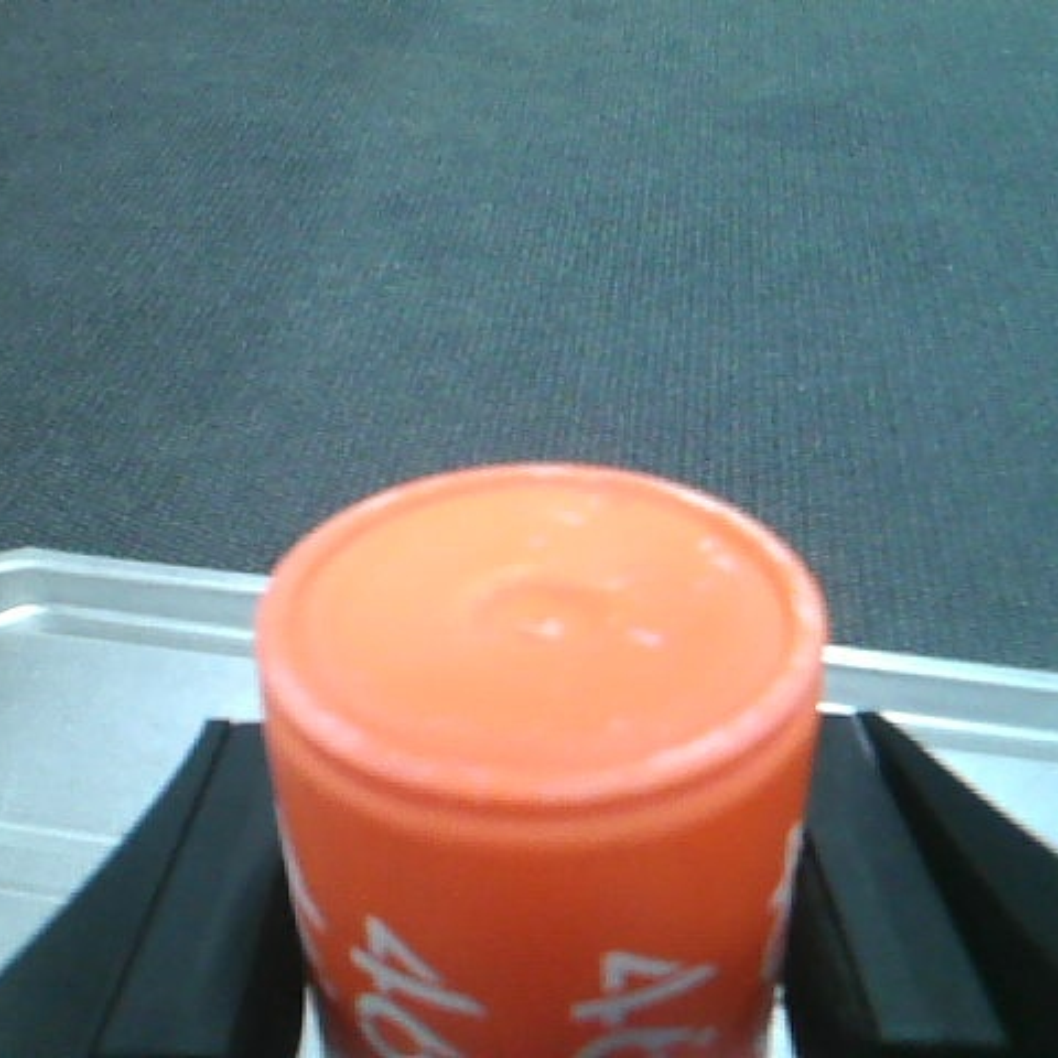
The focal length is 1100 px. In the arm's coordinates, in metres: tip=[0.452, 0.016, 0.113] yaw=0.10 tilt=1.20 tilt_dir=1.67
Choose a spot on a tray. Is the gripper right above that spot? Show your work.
Tray: pixel (25, 706)
Going straight down, the gripper lands at: (531, 762)
Error right in the image ≈ -0.079 m
Error up in the image ≈ 0.036 m
Image right, in the arm's axes = (cos(yaw), sin(yaw)) = (cos(0.10), sin(0.10)) = (0.995, 0.100)
Image up, in the arm's axes = (-sin(yaw), cos(yaw)) = (-0.100, 0.995)
Move = error right · image right + error up · image up = -0.079 · (0.995, 0.100) + 0.036 · (-0.100, 0.995) = (-0.082, 0.028) m
Goal = tip + move = (0.452, 0.016) + (-0.082, 0.028) = (0.370, 0.044) m
Length of the move = √((-0.082)² + 0.028²) = 0.087 m
Lined up (within 0.02 m)? 0.087 ≥ 0.02, so no
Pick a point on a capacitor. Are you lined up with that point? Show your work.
Capacitor: pixel (541, 664)
Going straight down, the gripper lands at: (531, 762)
Error right in the image ≈ -0.001 m
Error up in the image ≈ -0.019 m (measured parallel to the ground, though from here the point appears above the landing spot)
Image right, in the arm's axes = (cos(yaw), sin(yaw)) = (cos(0.10), sin(0.10)) = (0.995, 0.100)
Image up, in the arm's axes = (-sin(yaw), cos(yaw)) = (-0.100, 0.995)
Move = error right · image right + error up · image up = -0.001 · (0.995, 0.100) + (-0.019) · (-0.100, 0.995) = (0.001, -0.019) m
Goal = tip + move = (0.452, 0.016) + (0.001, -0.019) = (0.453, -0.003) m
Length of the move = √(0.001² + (-0.019)²) = 0.019 m
Lined up (within 0.02 m)? 0.019 < 0.02, so yes
